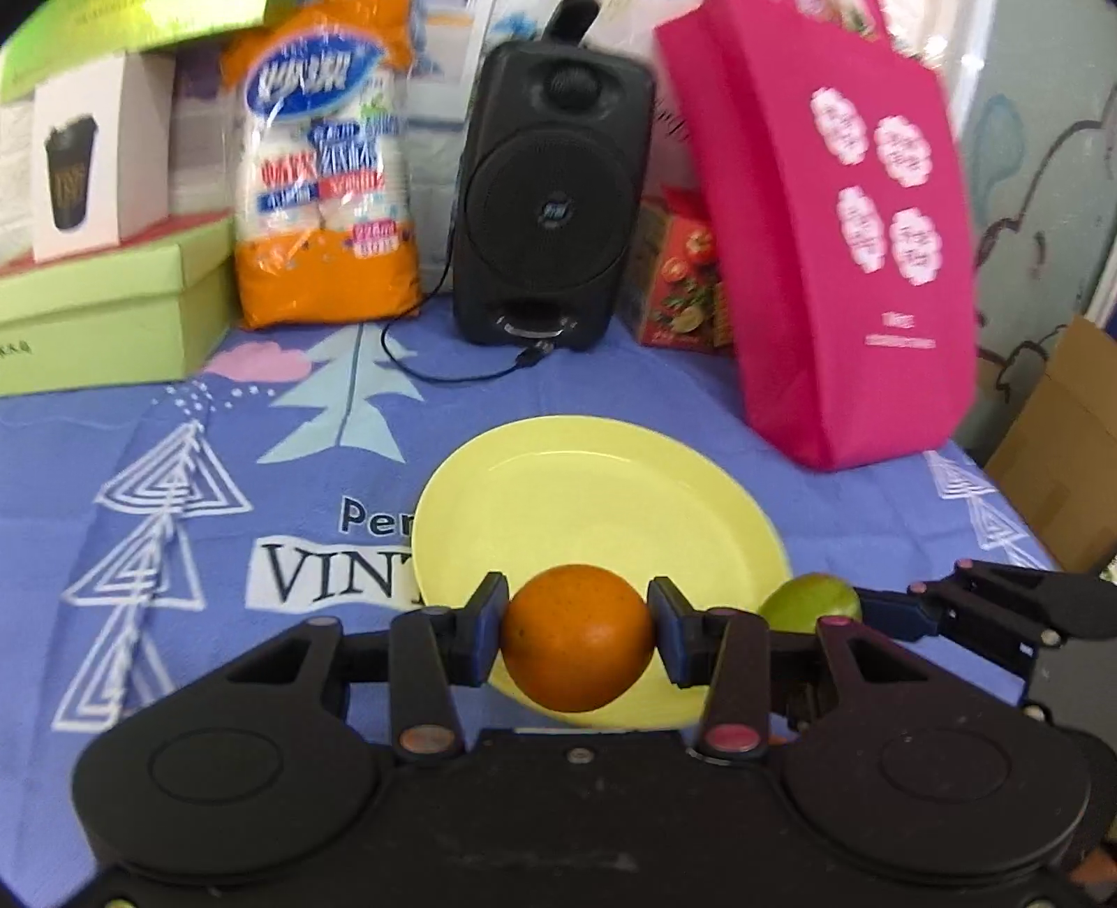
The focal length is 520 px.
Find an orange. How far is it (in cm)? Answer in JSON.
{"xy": [576, 632], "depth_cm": 11.6}
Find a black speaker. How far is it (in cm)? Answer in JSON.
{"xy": [556, 143], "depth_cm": 29.3}
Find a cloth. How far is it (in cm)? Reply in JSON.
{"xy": [183, 515], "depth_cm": 20.2}
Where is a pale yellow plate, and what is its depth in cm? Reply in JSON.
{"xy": [533, 496], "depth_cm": 27.3}
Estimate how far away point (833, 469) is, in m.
0.347
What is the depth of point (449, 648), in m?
0.101
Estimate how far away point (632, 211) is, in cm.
33.4
